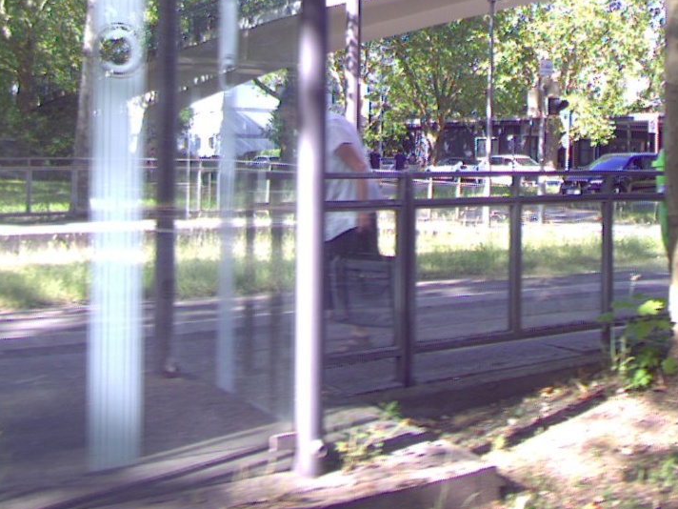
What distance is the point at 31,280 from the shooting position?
8.83 m

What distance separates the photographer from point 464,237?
46.1 feet

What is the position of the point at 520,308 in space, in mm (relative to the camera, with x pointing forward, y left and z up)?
(5625, -1069, -298)

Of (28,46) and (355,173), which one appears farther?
(28,46)

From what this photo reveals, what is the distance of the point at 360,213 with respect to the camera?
5.11m

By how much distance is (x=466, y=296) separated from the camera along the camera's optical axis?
6639 mm

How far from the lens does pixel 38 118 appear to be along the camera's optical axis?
122 ft

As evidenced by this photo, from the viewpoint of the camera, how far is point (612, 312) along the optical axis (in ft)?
17.7

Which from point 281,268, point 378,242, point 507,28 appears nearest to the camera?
point 281,268

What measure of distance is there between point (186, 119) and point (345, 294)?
4554 centimetres

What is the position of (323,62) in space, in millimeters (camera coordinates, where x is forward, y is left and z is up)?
(3301, 55, 660)

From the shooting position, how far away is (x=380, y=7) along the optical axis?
25.0 metres

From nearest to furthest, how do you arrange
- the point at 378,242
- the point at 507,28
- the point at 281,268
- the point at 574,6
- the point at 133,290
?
the point at 281,268 → the point at 378,242 → the point at 133,290 → the point at 574,6 → the point at 507,28

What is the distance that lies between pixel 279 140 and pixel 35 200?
39.8ft

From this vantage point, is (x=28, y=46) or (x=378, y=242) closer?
(x=378, y=242)

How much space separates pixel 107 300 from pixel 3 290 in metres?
0.94

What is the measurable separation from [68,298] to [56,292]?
0.14 metres

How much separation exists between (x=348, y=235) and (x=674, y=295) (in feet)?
5.71

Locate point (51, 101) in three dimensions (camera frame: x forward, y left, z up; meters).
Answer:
(44.80, 13.93, 7.12)

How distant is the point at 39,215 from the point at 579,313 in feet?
34.7

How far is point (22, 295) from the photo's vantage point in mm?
8414

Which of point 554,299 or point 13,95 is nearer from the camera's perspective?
point 554,299

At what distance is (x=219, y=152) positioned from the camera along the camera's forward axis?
391cm
